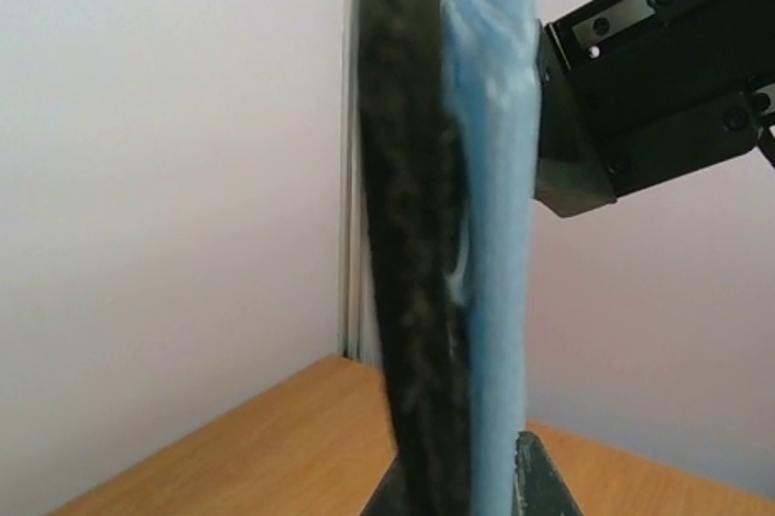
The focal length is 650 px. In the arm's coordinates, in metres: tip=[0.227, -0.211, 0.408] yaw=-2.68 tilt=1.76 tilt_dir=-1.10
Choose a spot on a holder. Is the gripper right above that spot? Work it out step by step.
Holder: at (440, 261)
Spot straight below the gripper: below the picture
Offset right in the picture ≈ -0.004 m
Offset up in the picture ≈ -0.029 m (measured in the arm's xy plane; from this camera angle, the point appears above the landing spot)
Picture right, in the arm's axes = (cos(yaw), sin(yaw)) = (cos(-2.68), sin(-2.68)) = (-0.895, -0.445)
Picture up, in the arm's axes = (-sin(yaw), cos(yaw)) = (0.445, -0.895)
Move = offset right × picture right + offset up × picture up = -0.004 × (-0.895, -0.445) + (-0.029) × (0.445, -0.895) = (-0.009, 0.028) m
Goal = tip + move = (0.227, -0.211) + (-0.009, 0.028) = (0.218, -0.183) m
Length of the move = √((-0.009)² + 0.028²) = 0.029 m
Lined up (within 0.02 m)? 0.029 ≥ 0.02, so no
